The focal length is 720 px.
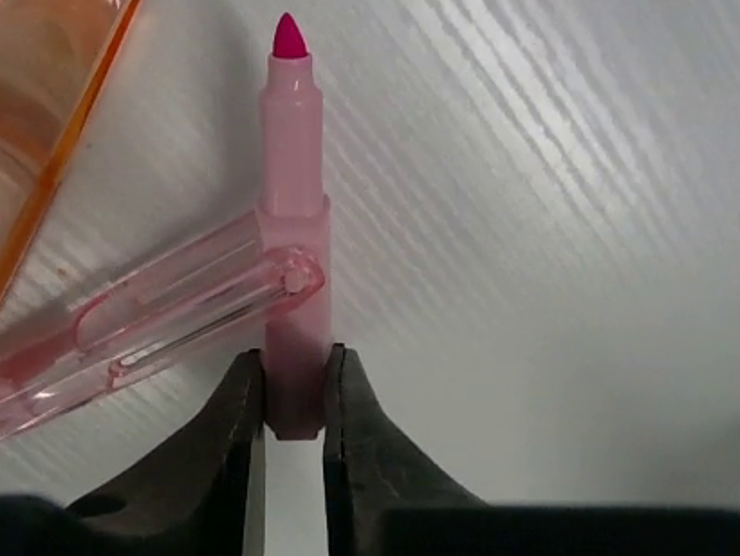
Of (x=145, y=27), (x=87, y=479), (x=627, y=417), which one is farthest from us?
(x=627, y=417)

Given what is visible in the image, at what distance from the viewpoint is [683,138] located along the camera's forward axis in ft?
0.508

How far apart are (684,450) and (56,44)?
0.568 feet

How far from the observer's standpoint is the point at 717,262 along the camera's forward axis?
168 millimetres

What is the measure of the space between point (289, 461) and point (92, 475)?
4.6 cm

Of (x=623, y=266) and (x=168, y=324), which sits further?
(x=623, y=266)

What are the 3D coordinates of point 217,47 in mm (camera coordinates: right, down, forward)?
(-29, -43, 131)

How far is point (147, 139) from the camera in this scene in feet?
0.443

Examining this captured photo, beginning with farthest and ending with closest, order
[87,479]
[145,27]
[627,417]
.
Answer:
[627,417]
[87,479]
[145,27]

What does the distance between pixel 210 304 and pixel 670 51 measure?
0.347 ft

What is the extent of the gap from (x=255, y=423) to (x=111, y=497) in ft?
0.128

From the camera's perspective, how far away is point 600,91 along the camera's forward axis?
0.484 feet

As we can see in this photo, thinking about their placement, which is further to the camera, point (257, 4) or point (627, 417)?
point (627, 417)

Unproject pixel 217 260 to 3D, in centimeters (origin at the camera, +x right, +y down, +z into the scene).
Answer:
(-3.0, -0.3, 13.9)

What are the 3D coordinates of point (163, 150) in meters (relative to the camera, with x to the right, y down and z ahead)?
(-0.040, -0.025, 0.136)

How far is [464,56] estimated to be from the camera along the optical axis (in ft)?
0.461

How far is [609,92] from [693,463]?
0.102m

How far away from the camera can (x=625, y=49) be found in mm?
145

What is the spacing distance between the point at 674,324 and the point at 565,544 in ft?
0.501

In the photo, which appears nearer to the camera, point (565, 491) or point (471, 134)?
point (471, 134)

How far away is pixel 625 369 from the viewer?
17.5 centimetres

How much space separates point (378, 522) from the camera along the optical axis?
0.041m

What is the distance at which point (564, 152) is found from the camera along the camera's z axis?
0.151 metres
